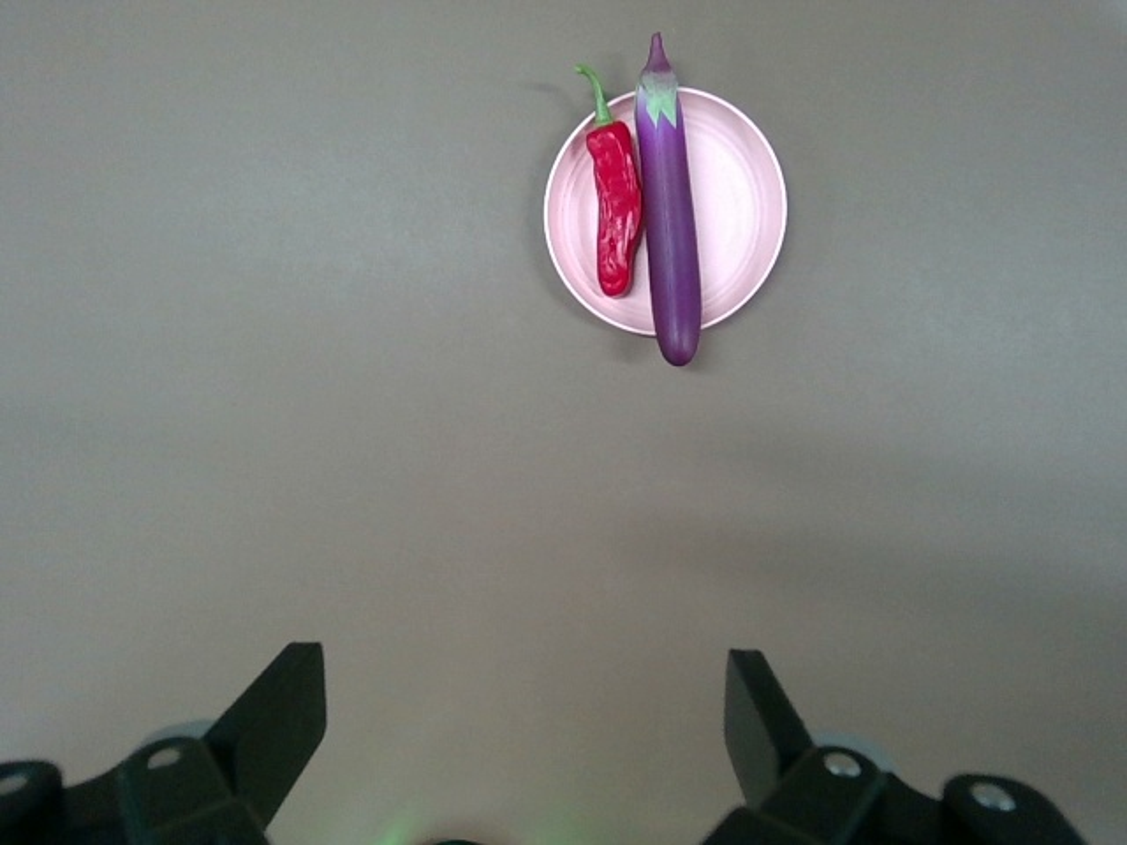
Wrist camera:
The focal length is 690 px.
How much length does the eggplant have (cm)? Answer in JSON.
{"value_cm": 25.4}
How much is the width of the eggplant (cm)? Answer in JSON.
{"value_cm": 3.7}
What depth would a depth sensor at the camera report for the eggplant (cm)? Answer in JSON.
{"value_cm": 52.4}
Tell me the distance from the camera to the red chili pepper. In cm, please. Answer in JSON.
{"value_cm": 53.2}
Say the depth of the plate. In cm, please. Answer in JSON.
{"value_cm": 56.6}
